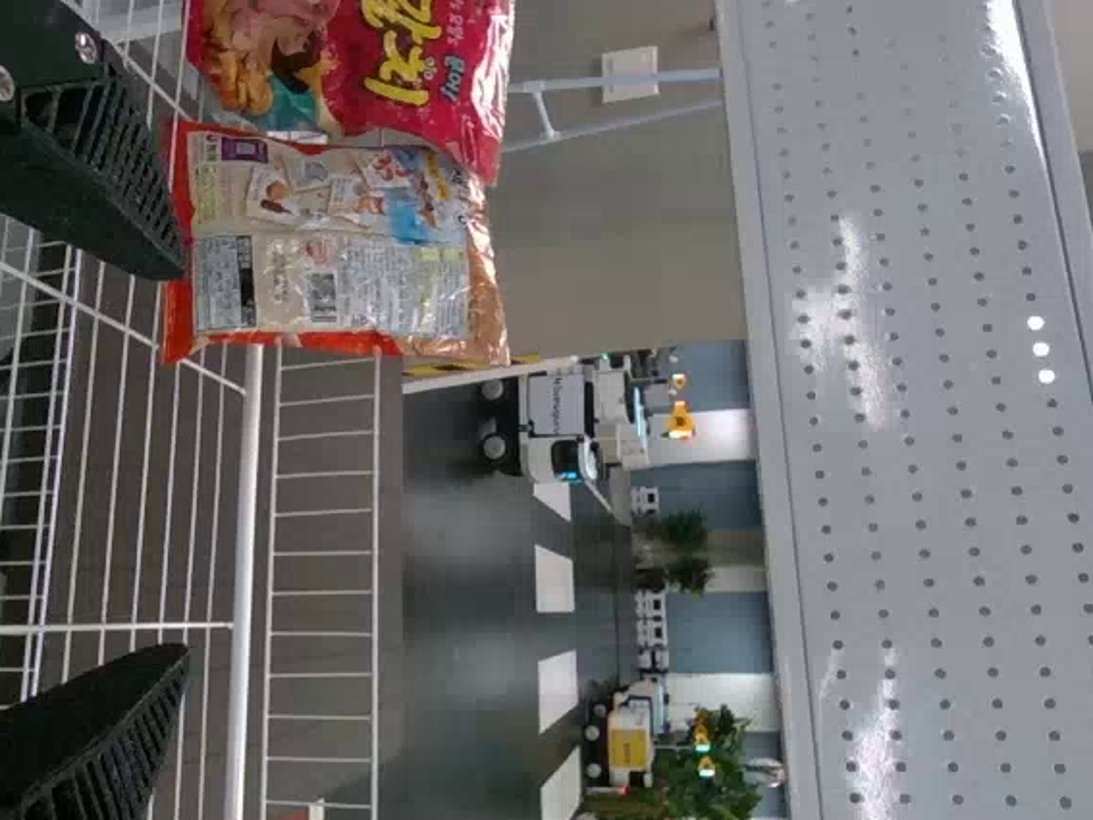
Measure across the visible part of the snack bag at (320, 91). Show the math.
Actual span ≈ 19.5 cm
Edges: (216, 91), (506, 91)
Span in pixels = 506 - 216 = 290 px
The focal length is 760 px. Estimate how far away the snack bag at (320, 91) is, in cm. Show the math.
Distance from the camera = focal length · actual span / span in pixels = 760 · 19.5 / 290 = 51.1 cm
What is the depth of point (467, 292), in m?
0.513
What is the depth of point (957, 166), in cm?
45.8
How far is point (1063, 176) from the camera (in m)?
0.443
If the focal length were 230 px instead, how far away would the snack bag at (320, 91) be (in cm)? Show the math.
Distance from the camera = focal length · actual span / span in pixels = 230 · 19.5 / 290 = 15.5 cm
